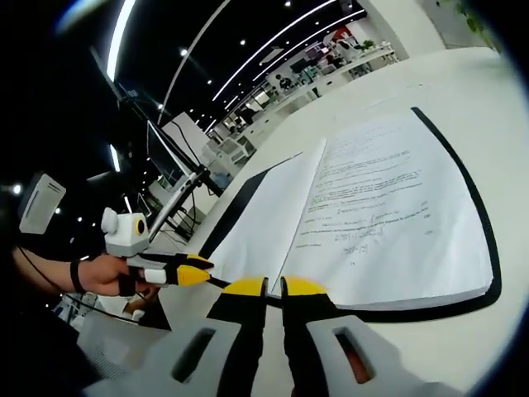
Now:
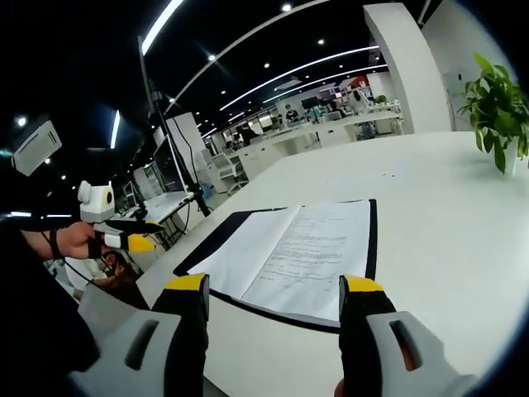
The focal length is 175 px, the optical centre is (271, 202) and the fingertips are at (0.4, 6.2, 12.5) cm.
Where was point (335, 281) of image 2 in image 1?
[435, 213]
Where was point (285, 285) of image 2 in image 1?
[345, 249]
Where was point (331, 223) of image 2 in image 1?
[381, 139]
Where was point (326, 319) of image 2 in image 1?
[451, 295]
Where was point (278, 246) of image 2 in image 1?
[312, 193]
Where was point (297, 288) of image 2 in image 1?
[368, 247]
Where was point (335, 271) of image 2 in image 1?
[423, 198]
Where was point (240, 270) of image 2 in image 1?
[266, 244]
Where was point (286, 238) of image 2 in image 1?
[321, 178]
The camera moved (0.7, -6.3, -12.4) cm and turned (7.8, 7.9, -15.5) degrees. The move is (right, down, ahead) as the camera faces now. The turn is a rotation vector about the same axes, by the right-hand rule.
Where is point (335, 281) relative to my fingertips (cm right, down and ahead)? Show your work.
Same point in image 1: (435, 213)
Lens distortion: too large to triangulate
Depth ≈ 22.5 cm
Right of the camera ≈ 9.4 cm
Down from the camera ≈ 11.7 cm
Offset = (right, down, depth) - fingertips = (9.4, 11.7, 22.5) - (0.4, 6.2, 12.5) = (9.0, 5.5, 10.0) cm
Between the fingers? no
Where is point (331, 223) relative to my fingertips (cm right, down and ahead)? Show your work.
Same point in image 1: (381, 139)
Lens distortion: too large to triangulate
Depth ≈ 35.6 cm
Right of the camera ≈ 13.0 cm
Down from the camera ≈ 4.6 cm
Offset = (right, down, depth) - fingertips = (13.0, 4.6, 35.6) - (0.4, 6.2, 12.5) = (12.6, -1.6, 23.1) cm
Between the fingers? no
